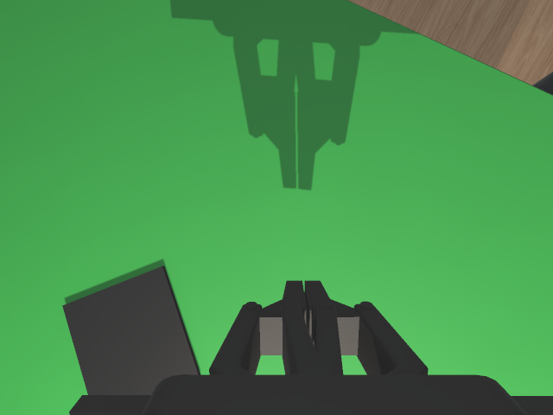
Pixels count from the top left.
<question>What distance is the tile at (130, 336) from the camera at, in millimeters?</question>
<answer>198 millimeters</answer>
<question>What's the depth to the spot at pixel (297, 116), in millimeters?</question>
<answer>204 millimeters</answer>
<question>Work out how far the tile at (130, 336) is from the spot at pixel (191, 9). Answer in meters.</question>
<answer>0.222 meters</answer>
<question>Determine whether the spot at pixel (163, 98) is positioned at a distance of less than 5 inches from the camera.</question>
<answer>No</answer>
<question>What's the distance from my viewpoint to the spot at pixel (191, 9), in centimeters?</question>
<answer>21.9 centimeters</answer>
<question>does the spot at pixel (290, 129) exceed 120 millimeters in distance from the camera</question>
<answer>Yes</answer>
